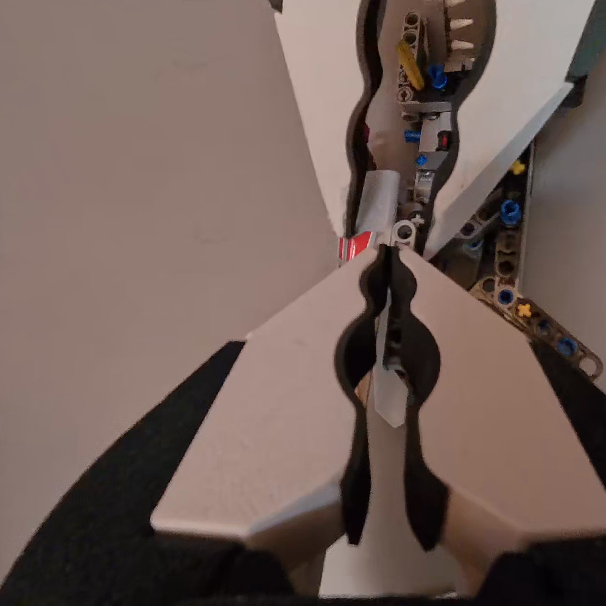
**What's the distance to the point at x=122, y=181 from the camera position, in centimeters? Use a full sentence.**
The depth of the point at x=122, y=181 is 25.0 centimeters.

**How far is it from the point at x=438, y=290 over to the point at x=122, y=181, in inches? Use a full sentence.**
The 3D distance between the point at x=438, y=290 and the point at x=122, y=181 comes to 7.4 inches.

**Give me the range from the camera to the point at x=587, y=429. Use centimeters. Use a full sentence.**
From where the picture was taken, the point at x=587, y=429 is about 7.2 centimeters away.

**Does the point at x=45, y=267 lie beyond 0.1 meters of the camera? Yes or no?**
Yes

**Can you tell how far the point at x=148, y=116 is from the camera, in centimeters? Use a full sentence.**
The estimated depth of the point at x=148, y=116 from the camera is 25.6 centimeters.

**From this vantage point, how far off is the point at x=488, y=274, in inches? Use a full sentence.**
The point at x=488, y=274 has a depth from the camera of 6.1 inches.

